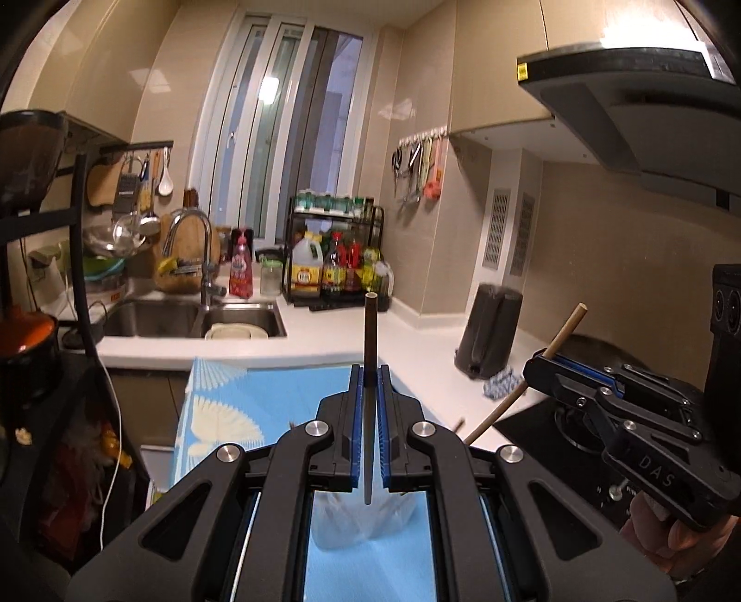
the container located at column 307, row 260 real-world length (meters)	0.26
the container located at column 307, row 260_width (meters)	0.12
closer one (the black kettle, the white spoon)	black kettle
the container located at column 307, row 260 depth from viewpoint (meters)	1.08
